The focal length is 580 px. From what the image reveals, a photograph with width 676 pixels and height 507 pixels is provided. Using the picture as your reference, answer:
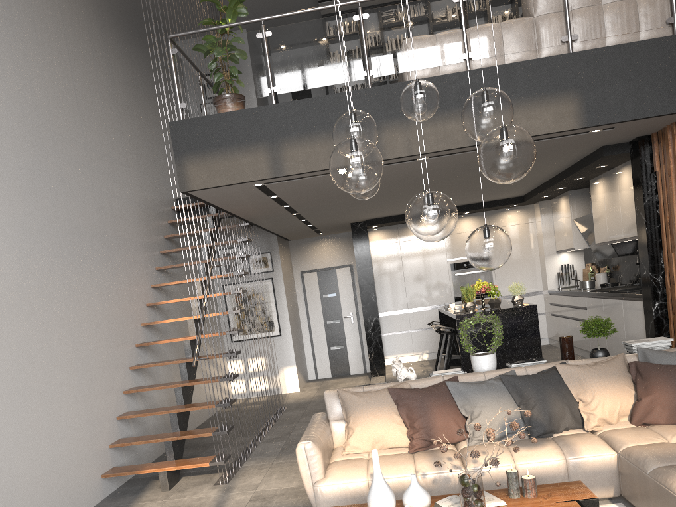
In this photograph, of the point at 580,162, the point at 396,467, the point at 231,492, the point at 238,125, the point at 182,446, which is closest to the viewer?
the point at 396,467

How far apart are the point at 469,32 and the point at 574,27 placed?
0.85m

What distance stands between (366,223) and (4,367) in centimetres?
608

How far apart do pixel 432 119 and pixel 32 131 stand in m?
3.44

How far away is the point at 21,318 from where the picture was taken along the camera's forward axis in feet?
14.8

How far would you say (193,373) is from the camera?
20.6 feet

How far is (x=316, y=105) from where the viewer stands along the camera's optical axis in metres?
5.16

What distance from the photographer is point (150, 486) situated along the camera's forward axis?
5299 millimetres

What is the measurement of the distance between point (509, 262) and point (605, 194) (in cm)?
266

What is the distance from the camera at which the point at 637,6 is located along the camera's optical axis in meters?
5.07

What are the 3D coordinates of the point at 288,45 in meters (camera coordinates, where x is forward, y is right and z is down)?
(5.29, -0.42, -1.74)

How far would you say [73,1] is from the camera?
260 inches

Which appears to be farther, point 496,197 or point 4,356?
point 496,197

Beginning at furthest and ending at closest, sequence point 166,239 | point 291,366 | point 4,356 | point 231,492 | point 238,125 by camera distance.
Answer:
point 291,366
point 166,239
point 238,125
point 231,492
point 4,356

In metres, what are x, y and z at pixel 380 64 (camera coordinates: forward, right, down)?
(5.22, 0.36, -1.57)

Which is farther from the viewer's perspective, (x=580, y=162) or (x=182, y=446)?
(x=580, y=162)

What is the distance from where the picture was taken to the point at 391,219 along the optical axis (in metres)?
9.35

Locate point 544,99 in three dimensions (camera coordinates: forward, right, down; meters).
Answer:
(5.01, 1.69, -1.24)

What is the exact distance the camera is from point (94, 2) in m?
7.15

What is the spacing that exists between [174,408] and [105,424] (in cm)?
66

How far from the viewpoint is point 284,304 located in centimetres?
974

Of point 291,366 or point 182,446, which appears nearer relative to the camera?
point 182,446

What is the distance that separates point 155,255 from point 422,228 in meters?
5.48
